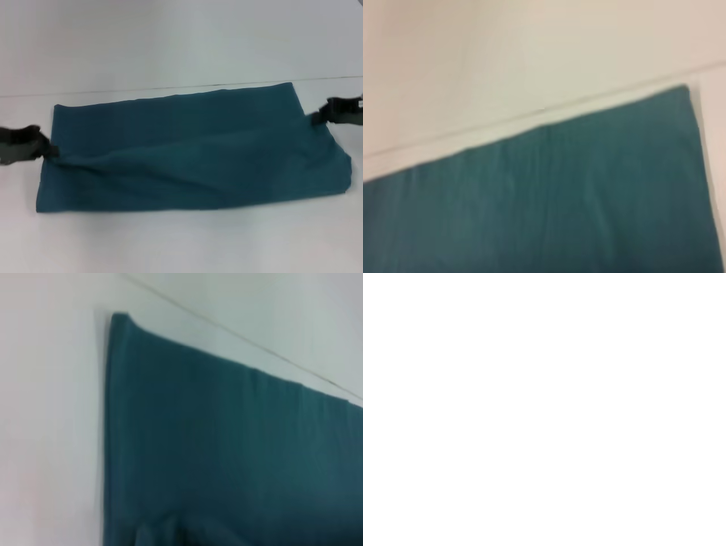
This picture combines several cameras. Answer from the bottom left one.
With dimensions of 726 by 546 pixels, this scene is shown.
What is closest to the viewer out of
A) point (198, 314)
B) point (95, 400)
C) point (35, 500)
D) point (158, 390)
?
point (35, 500)

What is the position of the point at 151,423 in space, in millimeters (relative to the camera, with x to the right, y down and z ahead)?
(-22, 10, 284)

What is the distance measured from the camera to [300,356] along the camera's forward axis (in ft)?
1.542

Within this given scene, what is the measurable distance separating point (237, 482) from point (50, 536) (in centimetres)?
17.4

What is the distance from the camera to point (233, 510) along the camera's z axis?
0.315 meters

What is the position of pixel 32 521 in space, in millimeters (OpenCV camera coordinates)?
(-87, 66, 210)

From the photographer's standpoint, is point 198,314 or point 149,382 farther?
point 198,314

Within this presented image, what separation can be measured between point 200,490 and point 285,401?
0.178m

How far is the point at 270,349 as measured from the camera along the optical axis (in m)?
0.430

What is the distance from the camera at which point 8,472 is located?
0.211 m

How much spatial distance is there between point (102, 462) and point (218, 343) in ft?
0.626

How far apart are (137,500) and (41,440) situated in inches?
3.16

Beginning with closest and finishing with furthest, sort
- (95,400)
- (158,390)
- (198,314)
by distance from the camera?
(95,400) → (158,390) → (198,314)

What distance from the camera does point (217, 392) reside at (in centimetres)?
34.4

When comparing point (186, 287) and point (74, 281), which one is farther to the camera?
point (186, 287)

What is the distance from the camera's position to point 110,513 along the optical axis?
241mm

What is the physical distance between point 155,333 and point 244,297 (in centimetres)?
16.7

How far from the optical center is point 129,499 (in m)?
0.252

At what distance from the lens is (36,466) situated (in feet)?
0.726

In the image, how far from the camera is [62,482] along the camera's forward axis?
0.228m

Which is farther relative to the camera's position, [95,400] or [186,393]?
[186,393]

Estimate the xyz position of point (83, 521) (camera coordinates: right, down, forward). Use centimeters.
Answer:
(-6.2, 7.2, 22.9)

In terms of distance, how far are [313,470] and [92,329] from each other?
29.3 centimetres
